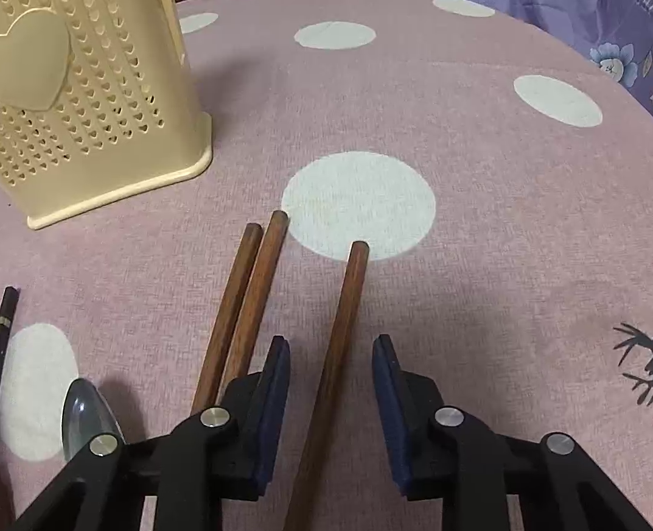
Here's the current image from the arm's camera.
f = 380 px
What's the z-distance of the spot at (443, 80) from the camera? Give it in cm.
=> 22.7cm
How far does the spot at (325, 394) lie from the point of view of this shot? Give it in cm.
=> 12.1cm
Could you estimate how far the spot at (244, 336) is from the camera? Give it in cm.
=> 13.3cm
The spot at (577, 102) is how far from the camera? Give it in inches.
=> 8.3in
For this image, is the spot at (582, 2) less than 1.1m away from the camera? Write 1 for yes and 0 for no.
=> 1
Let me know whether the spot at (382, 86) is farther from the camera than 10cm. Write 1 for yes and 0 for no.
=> 1
